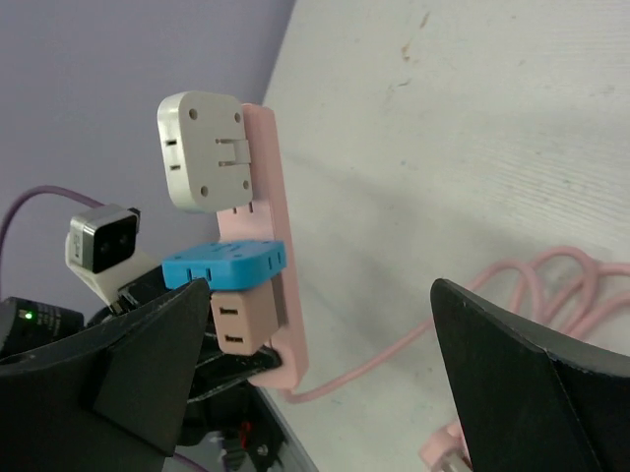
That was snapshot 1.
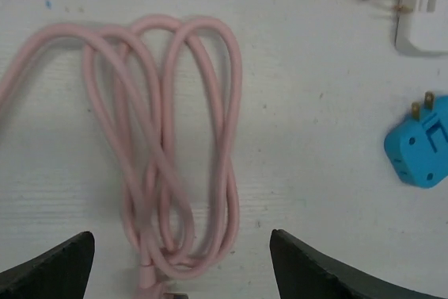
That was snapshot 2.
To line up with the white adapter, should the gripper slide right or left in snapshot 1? left
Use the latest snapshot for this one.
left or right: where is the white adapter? right
